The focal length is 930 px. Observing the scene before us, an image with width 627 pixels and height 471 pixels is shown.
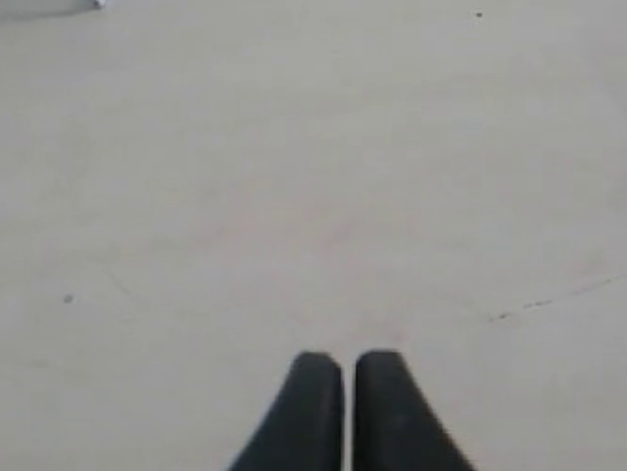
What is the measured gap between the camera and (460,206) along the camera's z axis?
394 mm

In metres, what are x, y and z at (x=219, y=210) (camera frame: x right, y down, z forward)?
(-0.043, -0.012, 0.423)

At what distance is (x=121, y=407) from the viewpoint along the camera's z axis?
34.8cm

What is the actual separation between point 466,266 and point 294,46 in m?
0.204

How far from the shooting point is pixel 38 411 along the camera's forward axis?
1.163 feet

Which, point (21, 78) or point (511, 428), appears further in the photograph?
point (21, 78)

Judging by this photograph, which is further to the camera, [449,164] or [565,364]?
[449,164]

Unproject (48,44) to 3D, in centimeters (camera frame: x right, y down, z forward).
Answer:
(-16.2, -11.7, 57.0)

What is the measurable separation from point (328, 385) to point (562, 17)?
42.8 cm

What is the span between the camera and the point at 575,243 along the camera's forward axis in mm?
366

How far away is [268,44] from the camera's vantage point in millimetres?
525

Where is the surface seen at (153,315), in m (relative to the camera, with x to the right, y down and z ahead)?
(-0.064, 0.032, 0.380)

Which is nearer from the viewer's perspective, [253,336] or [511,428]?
[511,428]

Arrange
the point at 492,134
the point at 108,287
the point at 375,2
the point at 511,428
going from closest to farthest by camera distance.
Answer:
1. the point at 511,428
2. the point at 108,287
3. the point at 492,134
4. the point at 375,2

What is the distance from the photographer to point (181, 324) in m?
0.373

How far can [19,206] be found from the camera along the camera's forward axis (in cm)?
45.0

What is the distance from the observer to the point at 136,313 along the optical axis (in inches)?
15.05

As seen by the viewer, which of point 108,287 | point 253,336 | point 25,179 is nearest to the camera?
point 253,336

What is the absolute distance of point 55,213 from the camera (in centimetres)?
44.2

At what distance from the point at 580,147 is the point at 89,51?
29.9 cm

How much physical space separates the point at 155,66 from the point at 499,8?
198mm

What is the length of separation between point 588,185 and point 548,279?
0.058 meters

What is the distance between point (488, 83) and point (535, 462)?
0.218 m
